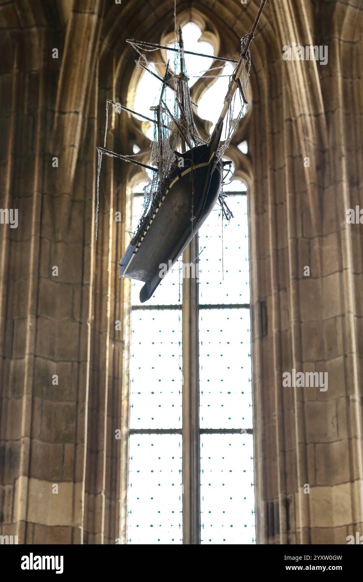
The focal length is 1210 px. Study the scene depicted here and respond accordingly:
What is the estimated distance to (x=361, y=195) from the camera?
1354 centimetres

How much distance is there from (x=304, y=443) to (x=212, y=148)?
3276 millimetres

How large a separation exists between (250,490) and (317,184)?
3489mm

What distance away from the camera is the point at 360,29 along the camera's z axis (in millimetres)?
14227

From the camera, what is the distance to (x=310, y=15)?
13.9 metres

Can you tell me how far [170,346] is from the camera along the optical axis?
13828 millimetres

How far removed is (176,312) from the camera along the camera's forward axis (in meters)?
14.0

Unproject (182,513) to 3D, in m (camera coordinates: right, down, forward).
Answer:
(0.02, 2.40, 13.05)

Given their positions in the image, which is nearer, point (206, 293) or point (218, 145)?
point (218, 145)

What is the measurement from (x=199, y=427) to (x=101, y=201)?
288 cm

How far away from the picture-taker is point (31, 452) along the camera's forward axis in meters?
12.6

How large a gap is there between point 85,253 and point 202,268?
58.4 inches

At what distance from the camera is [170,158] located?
11.7 metres

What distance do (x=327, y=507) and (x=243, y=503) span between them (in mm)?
1159

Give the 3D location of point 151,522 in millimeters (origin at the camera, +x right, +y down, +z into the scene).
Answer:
(-319, 2496, 13078)

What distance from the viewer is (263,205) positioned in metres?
14.2

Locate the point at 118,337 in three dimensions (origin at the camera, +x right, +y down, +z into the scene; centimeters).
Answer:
(-71, 53, 1373)

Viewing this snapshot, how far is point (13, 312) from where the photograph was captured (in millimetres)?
13281

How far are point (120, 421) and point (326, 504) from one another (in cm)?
250
